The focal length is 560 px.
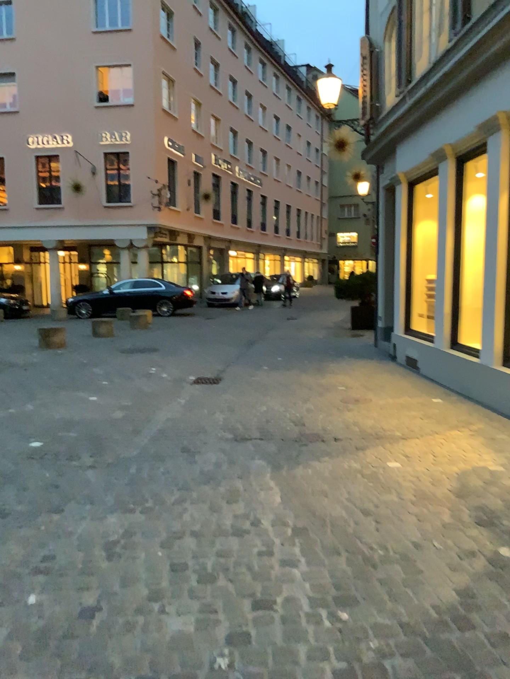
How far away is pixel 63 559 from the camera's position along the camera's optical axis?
2.61m

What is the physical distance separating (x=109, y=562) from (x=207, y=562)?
0.45m

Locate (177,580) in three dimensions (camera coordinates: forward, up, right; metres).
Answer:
(2.39, -1.06, -0.32)

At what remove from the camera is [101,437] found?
4.64m

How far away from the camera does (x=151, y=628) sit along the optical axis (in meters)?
2.07

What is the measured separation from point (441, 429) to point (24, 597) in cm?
339

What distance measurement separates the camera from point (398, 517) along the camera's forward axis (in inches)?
116

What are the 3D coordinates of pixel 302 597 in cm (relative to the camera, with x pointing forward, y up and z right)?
(225, -106, 20)

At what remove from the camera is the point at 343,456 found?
13.1 ft

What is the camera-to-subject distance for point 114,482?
362 cm

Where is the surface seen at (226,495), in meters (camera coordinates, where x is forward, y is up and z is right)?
(3.32, -0.97, -0.17)

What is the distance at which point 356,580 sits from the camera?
2.35 m

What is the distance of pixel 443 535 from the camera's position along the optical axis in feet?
8.99

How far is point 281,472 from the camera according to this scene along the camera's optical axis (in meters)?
3.70

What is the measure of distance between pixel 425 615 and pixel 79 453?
2894mm

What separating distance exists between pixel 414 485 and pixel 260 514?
100 cm
